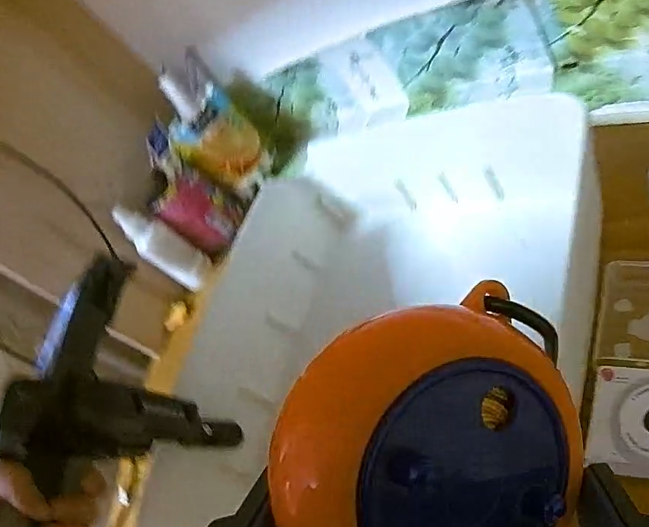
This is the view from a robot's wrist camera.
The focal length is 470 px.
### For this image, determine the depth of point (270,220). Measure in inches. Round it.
approx. 15 in

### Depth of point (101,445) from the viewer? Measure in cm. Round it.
approx. 21 cm

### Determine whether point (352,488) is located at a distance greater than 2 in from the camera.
yes

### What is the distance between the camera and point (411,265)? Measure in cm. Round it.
approx. 34 cm

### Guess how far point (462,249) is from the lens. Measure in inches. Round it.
approx. 12 in

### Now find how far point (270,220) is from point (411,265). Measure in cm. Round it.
approx. 12 cm

